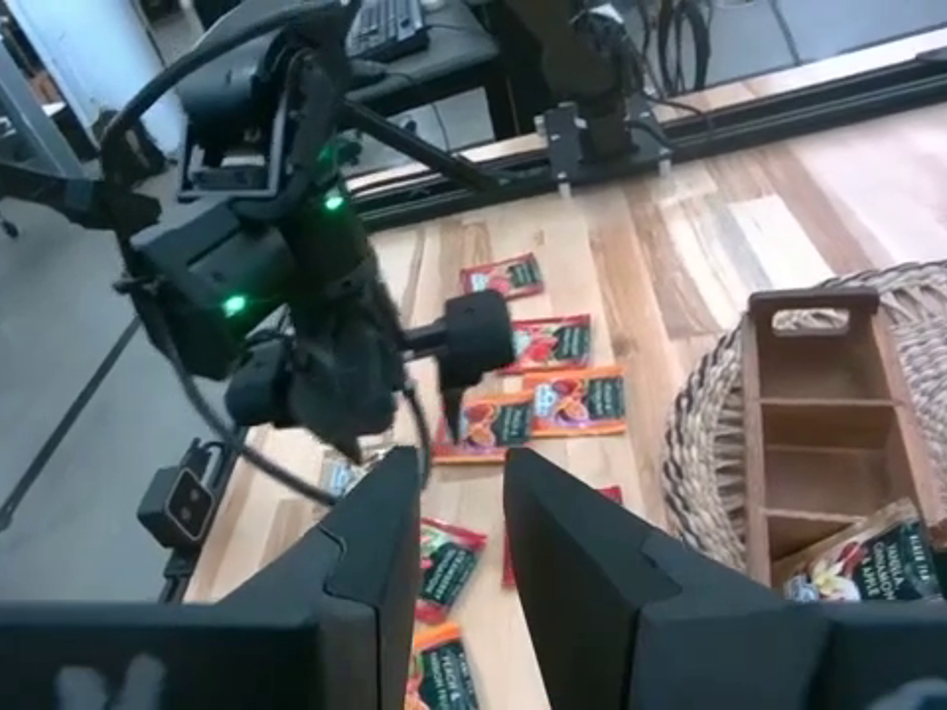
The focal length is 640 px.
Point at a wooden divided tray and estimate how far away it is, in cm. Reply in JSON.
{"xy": [835, 444], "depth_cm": 36.4}
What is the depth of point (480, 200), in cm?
75.1
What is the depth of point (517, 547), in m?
0.10
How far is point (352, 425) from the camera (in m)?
0.35
